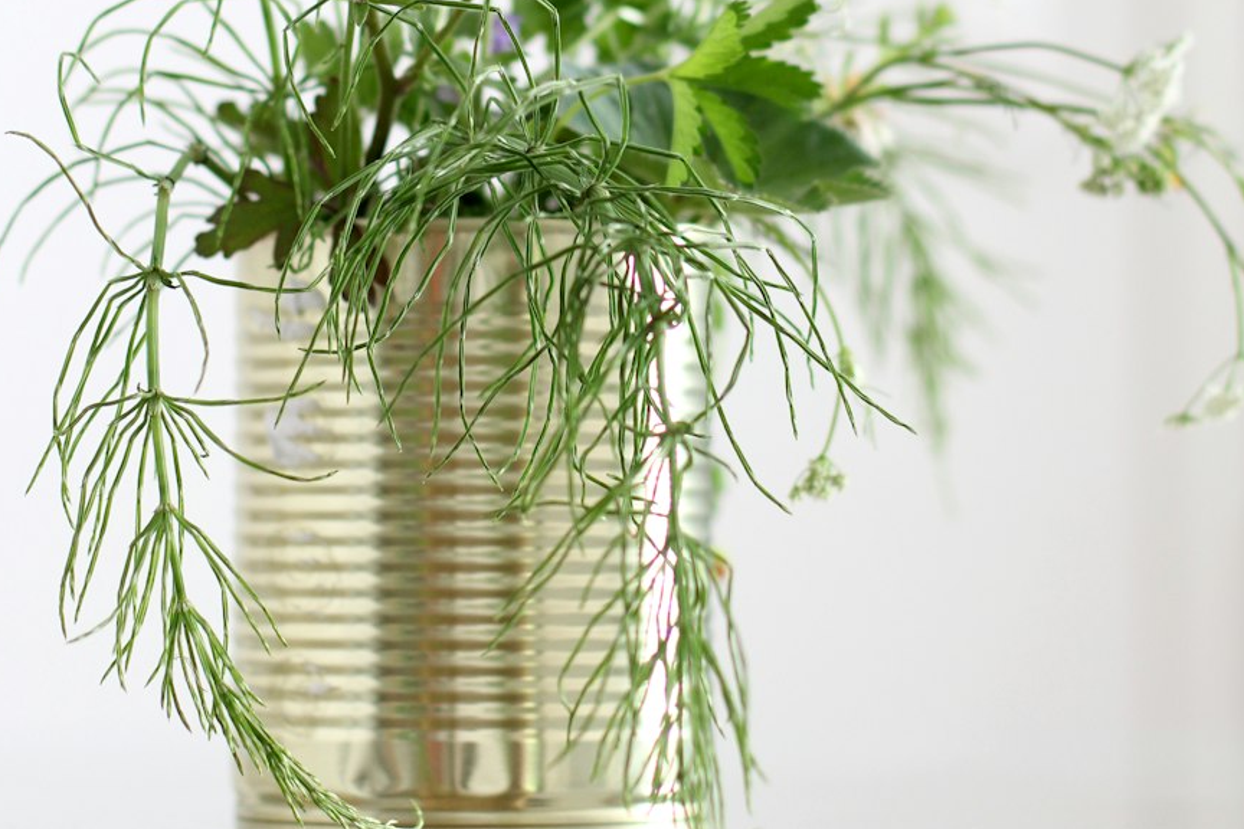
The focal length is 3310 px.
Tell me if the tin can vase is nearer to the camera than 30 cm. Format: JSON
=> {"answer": false}
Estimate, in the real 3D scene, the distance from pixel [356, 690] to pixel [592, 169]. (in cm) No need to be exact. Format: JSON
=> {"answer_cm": 12}
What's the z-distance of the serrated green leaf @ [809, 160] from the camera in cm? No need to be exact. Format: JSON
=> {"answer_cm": 68}
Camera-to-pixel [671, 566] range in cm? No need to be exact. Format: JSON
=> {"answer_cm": 65}
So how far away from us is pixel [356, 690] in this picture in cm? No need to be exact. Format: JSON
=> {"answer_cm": 64}
